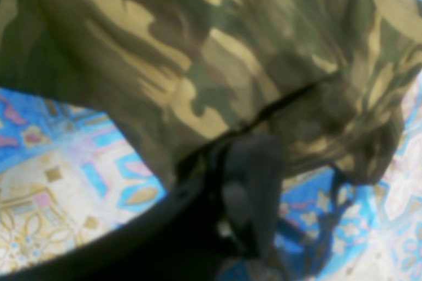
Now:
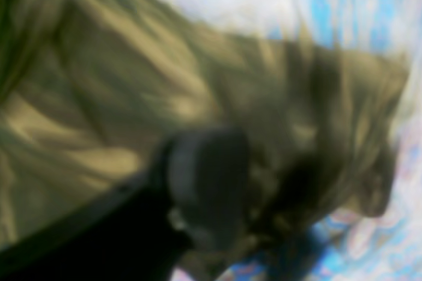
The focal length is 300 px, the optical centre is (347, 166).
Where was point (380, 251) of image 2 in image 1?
[411, 216]
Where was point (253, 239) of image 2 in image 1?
hidden
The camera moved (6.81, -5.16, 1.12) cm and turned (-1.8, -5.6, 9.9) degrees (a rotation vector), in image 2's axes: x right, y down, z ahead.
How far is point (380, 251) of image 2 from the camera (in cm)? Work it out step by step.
Match in image 1: (411, 216)
Lens distortion: small
Without the rotation = (411, 216) rotated by (1.8, 5.6, -9.9) degrees = (449, 193)
Parallax in x = 449 - 380 = 69 px
Pixels from centre = 449 - 347 = 102 px
Depth = (focal length × move right - pixels from centre × move ahead) / parallax = (300 × 6.81 - 102 × 1.12) / 69 = (2043 - 114.24) / 69 = 1928.76 / 69 = 28.0 cm
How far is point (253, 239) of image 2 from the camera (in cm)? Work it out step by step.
Match in image 1: hidden, so can't triangulate
Depth by eye ≈ 22.8 cm
